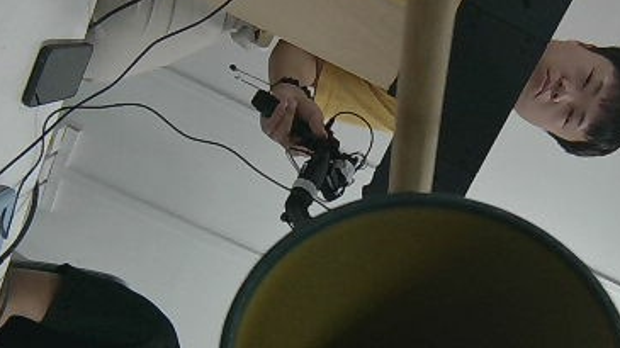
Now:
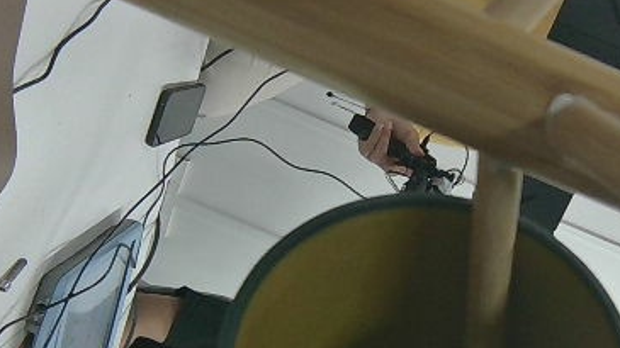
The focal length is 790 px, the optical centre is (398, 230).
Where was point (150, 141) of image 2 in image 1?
[27, 101]
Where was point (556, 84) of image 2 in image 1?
moved
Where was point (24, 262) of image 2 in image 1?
out of view
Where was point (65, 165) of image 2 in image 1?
out of view
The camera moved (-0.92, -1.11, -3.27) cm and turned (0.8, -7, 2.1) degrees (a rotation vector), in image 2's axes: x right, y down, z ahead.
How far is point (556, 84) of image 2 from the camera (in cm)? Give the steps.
Match in image 1: it moved, so can't triangulate
Depth by eye ~ 13.6 cm
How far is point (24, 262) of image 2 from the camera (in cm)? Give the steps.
Match in image 1: out of view, so can't triangulate
Depth by eye ~ 80.8 cm
